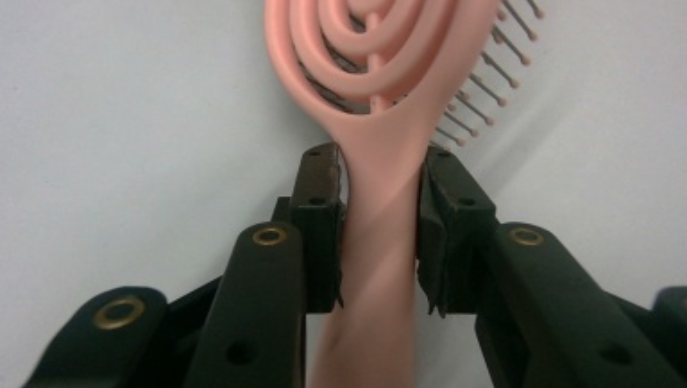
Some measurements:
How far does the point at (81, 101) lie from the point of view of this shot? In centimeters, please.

13.7 centimeters

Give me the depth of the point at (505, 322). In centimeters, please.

6.6 centimeters

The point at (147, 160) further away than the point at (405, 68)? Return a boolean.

True

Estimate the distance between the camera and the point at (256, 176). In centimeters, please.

12.4 centimeters

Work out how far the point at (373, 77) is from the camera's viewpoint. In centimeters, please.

8.2 centimeters

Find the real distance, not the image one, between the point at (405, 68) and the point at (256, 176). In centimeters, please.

6.4 centimeters

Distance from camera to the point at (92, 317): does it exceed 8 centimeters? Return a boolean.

False

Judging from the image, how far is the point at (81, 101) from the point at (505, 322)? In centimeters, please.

15.0 centimeters

